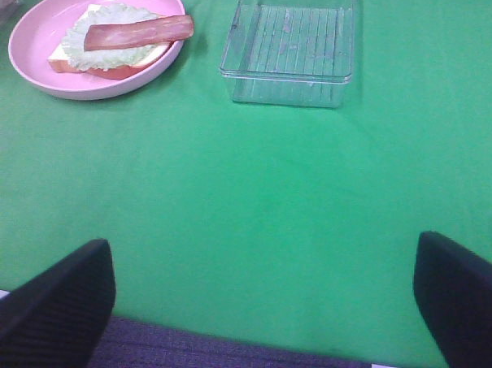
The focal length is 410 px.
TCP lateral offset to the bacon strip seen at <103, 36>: left 0.160 m
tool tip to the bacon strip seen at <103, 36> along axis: 0.357 m
